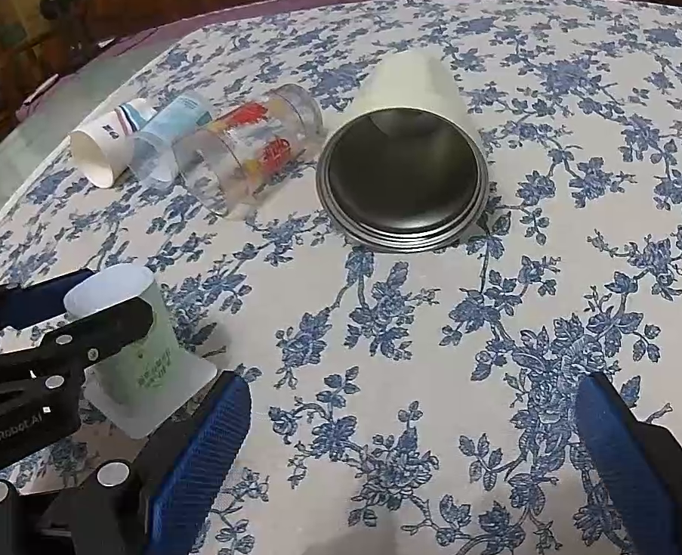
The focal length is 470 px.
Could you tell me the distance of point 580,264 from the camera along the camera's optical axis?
0.754 feet

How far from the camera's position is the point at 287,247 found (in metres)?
0.299

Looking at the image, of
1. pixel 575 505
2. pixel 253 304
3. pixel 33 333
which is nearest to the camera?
pixel 575 505

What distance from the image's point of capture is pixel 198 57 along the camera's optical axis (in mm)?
648

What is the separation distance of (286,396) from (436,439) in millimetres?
78

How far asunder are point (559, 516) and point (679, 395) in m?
0.080

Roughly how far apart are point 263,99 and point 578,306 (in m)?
0.263

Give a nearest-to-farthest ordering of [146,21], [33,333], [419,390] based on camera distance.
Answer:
[419,390], [33,333], [146,21]

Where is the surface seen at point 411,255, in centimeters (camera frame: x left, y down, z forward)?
(-4.1, -1.2, 26.7)

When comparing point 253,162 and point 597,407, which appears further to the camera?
point 253,162

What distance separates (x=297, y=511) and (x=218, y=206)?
237 millimetres

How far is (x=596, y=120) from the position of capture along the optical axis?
0.310 m

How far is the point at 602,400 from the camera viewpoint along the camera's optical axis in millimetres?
98

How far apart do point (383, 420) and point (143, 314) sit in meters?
0.117

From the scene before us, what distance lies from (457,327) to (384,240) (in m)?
0.070

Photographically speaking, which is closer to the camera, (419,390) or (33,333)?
(419,390)

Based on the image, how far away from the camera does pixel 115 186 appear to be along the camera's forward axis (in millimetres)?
432

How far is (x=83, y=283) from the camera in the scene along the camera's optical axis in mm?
204

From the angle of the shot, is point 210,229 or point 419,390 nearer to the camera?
point 419,390

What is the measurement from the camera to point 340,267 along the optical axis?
276 millimetres

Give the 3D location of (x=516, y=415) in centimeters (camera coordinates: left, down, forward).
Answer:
(-7.6, 6.2, 18.9)

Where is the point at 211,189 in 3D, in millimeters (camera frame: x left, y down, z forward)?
(108, -71, 372)

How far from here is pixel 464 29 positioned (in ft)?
1.576
